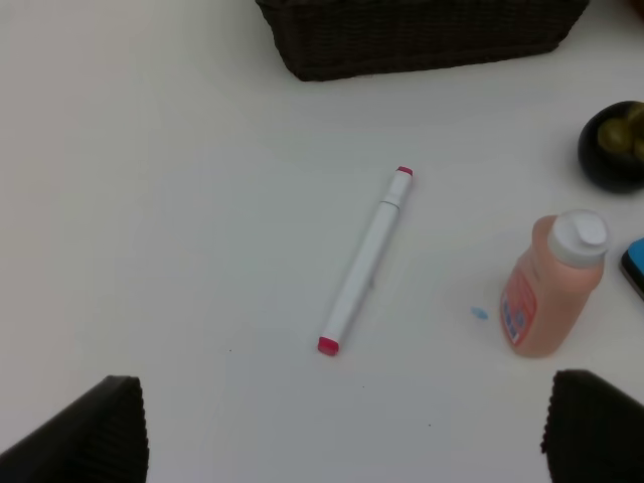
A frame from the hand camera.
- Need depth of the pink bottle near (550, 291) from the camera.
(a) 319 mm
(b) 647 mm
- (a)
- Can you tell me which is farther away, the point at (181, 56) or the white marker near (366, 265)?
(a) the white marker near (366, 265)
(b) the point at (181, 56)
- (b)
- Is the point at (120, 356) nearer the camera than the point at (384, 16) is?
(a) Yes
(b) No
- (a)
